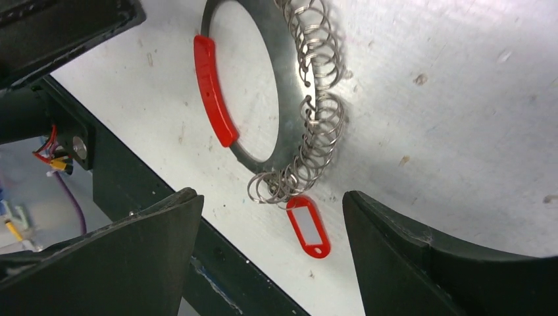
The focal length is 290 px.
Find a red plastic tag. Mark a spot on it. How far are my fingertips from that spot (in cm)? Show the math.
Where the fingertips would meet: pixel (271, 192), depth ≈ 14.9 cm
Red plastic tag: pixel (303, 213), depth ≈ 20.2 cm
Ahead = object depth − fingertip depth = 20.2 − 14.9 = 5.3 cm
Right of the fingertips ≈ 2.1 cm
Down from the fingertips ≈ 2.1 cm
Total distance = √(ahead² + right² + down²) = √(5.3² + 2.1² + 2.1²) = 6.1 cm
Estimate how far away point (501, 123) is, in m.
0.12
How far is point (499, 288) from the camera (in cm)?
5.0
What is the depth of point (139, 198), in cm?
32.5
